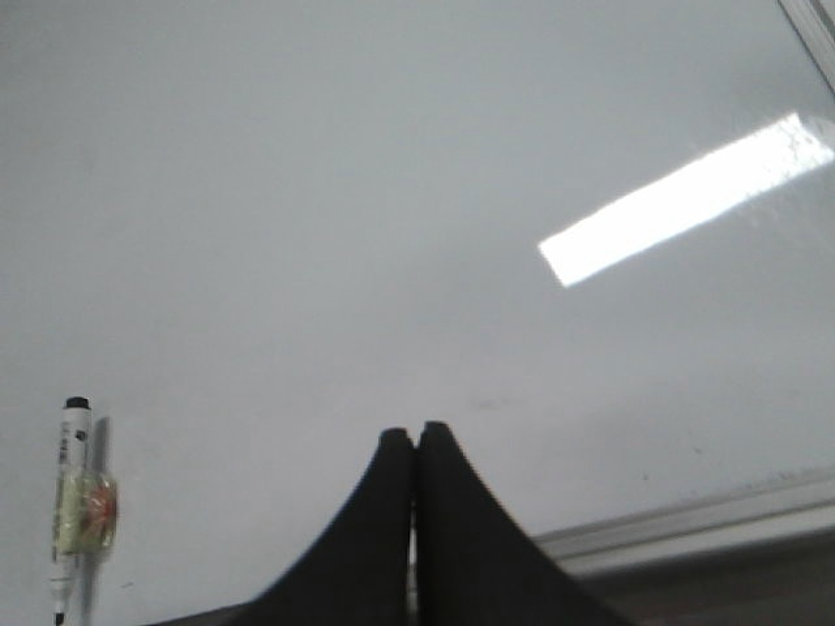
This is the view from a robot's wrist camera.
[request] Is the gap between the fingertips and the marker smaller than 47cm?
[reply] Yes.
